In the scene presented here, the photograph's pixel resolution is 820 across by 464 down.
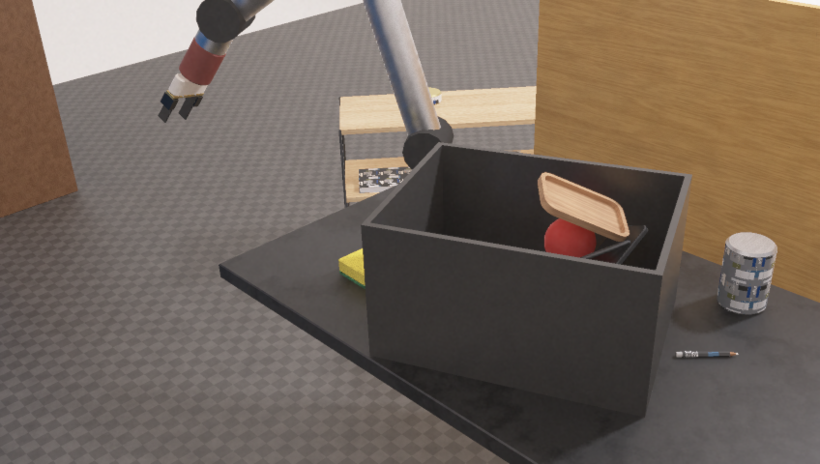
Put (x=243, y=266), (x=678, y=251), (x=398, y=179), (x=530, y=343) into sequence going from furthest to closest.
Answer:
(x=398, y=179), (x=243, y=266), (x=678, y=251), (x=530, y=343)

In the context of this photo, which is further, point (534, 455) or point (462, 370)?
point (462, 370)

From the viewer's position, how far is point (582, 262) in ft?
3.556

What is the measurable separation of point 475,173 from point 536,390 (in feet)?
1.265

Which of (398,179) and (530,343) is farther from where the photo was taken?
(398,179)

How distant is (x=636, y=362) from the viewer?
1.121m

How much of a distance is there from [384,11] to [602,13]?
0.565 metres

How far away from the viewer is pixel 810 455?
42.68 inches

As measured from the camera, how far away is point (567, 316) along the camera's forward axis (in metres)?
1.130

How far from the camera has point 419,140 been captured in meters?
1.597

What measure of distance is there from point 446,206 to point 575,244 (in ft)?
0.921

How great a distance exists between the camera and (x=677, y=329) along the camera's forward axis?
1327mm

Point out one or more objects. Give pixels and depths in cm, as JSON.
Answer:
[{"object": "tray", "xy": [582, 207], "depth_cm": 127.7}, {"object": "pencil", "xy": [704, 354], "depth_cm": 126.0}]

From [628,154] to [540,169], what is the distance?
0.621 m

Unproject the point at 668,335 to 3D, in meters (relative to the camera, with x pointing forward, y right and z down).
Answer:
(1.313, 0.388, 0.156)

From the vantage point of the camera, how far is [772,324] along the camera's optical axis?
1330 mm

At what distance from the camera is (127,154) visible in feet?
14.339

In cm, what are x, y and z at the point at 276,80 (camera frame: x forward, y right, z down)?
(528.2, -80.8, -91.3)
